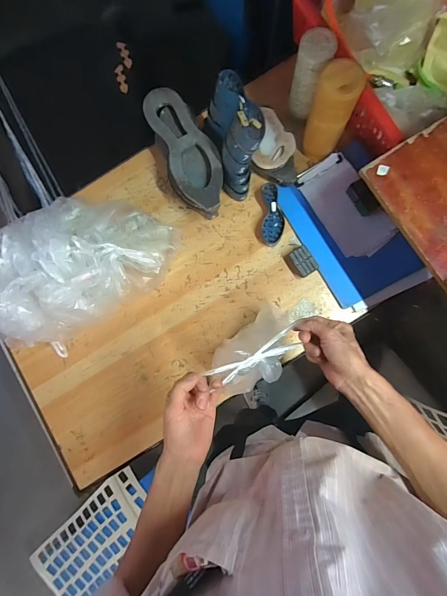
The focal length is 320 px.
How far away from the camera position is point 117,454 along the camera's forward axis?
71.8 centimetres

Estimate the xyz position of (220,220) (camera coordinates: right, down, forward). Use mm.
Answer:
(-6, -180, 747)

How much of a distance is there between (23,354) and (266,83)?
86.1cm

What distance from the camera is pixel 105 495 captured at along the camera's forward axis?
1.305 metres

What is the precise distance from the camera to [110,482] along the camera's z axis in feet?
4.283

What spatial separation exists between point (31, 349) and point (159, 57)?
1.509 m

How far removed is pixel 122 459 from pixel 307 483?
532mm

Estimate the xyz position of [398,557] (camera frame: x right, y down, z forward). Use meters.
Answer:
(0.147, 0.217, 0.268)

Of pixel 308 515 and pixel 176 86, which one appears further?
pixel 176 86

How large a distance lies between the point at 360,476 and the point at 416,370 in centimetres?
130.1

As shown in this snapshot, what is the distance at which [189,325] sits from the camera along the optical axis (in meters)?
0.729

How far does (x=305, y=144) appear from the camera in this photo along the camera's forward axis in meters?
0.712

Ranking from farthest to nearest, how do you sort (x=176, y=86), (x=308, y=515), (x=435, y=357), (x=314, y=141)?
(x=176, y=86) > (x=435, y=357) > (x=314, y=141) > (x=308, y=515)

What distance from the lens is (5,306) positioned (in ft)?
1.879

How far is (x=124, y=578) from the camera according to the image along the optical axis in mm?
370

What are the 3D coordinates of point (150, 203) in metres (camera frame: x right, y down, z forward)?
(-0.175, -0.225, 0.761)

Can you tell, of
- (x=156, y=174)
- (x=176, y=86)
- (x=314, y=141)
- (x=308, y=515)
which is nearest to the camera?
(x=308, y=515)

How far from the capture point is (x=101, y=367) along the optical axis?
736mm

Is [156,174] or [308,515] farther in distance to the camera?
[156,174]

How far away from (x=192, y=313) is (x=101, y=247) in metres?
0.238

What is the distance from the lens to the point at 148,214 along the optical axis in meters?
0.747

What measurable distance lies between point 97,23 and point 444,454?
1.900m

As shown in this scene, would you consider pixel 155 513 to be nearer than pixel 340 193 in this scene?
Yes
